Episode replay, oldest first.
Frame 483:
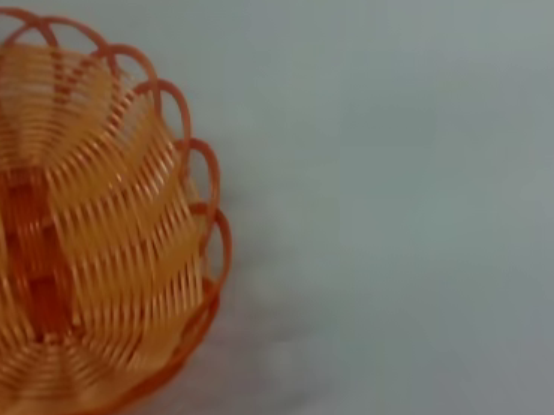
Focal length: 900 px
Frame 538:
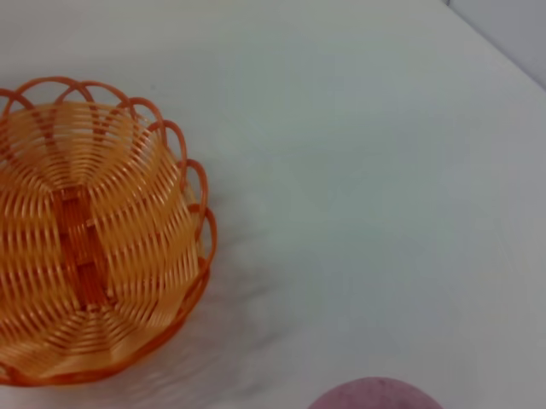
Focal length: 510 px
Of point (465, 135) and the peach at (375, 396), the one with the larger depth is point (465, 135).
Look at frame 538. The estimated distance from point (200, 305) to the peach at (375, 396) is 9.7 cm.
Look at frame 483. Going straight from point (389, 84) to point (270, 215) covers 9.3 cm.
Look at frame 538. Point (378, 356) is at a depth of 24.3 cm.
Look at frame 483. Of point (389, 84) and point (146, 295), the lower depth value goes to point (146, 295).
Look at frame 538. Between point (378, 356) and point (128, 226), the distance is 14.0 cm.
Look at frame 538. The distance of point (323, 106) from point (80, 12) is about 20.6 cm.
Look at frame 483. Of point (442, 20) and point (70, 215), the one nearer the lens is point (70, 215).
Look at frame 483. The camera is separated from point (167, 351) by 27.5 cm.
